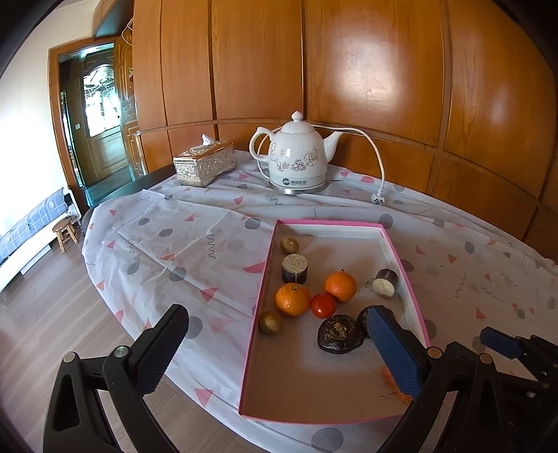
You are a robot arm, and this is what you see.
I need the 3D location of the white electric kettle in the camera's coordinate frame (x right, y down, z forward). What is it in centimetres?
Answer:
(4.9, -19.4, 45.5)
